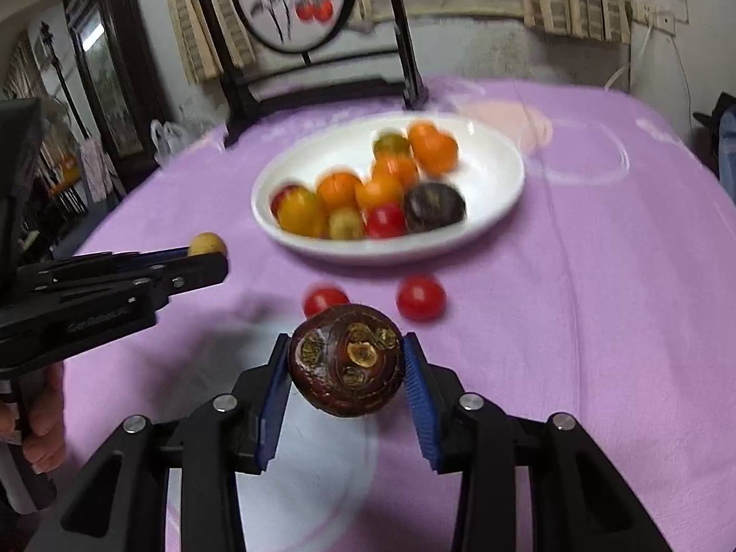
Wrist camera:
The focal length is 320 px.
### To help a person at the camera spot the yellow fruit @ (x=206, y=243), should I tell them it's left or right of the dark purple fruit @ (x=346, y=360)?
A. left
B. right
A

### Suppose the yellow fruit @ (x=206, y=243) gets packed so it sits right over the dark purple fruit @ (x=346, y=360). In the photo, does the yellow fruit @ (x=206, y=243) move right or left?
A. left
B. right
B

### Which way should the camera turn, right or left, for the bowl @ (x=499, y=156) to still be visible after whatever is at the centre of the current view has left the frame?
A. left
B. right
B

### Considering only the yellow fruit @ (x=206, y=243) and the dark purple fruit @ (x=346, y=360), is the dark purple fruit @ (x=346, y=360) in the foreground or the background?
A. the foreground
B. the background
A

